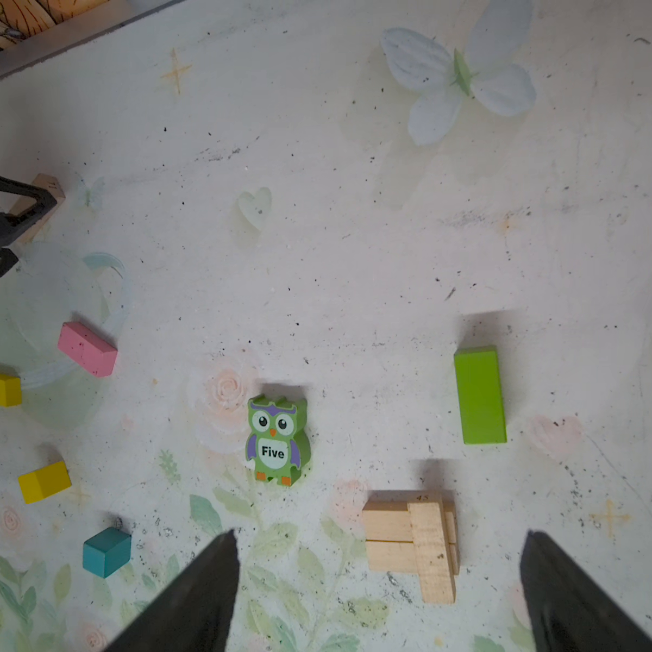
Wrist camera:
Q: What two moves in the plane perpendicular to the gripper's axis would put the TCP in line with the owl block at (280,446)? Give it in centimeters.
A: 8.3 centimeters to the left, 12.6 centimeters down.
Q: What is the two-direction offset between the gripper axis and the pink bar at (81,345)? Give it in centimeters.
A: 30.0 centimeters to the left, 7.9 centimeters down.
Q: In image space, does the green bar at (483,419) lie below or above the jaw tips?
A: Above.
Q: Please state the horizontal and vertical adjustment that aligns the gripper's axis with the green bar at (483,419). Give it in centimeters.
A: 7.3 centimeters to the right, 6.8 centimeters down.
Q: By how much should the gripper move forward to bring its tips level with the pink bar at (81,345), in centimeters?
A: 27.4 centimeters.
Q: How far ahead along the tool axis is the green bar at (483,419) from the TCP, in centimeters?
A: 14.0 centimeters.
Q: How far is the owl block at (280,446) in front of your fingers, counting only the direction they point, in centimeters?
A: 18.2 centimeters.
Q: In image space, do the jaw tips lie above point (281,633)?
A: Yes.
